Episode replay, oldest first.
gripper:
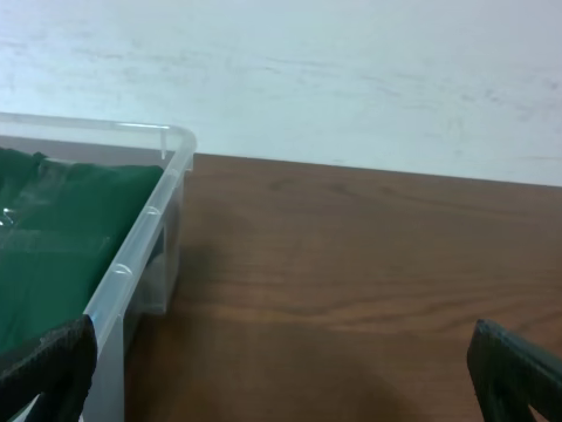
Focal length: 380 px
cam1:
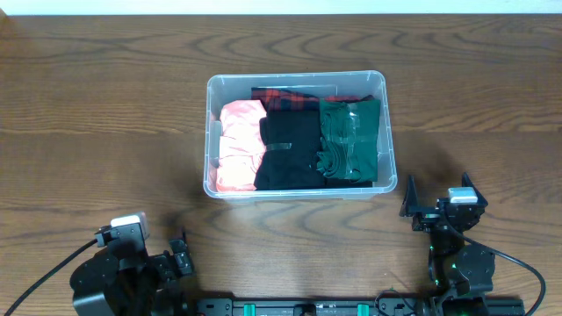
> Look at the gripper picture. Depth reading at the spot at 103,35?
The camera is 51.5cm from the spot at 103,35.
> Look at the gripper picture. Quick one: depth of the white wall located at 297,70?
I'd say 54.6cm.
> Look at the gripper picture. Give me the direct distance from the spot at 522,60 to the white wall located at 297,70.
Around 32.9cm, point to point.
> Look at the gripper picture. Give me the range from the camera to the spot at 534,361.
The spot at 534,361 sits about 7.2cm away.
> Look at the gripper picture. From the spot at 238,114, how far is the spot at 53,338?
Roughly 52.6cm.
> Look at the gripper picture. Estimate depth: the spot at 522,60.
Maybe 54.5cm.
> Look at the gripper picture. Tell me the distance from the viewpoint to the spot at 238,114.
57.6cm from the camera.
